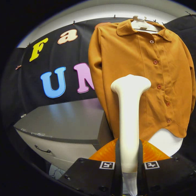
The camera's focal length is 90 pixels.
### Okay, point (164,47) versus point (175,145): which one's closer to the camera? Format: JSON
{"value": "point (164,47)"}

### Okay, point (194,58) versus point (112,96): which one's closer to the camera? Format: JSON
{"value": "point (112,96)"}

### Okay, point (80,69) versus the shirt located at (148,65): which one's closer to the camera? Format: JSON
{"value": "shirt located at (148,65)"}

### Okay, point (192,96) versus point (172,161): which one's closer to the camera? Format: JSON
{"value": "point (172,161)"}

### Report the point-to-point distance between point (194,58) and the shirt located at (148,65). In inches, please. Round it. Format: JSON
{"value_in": 26}

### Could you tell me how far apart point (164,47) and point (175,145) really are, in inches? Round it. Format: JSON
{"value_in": 22}

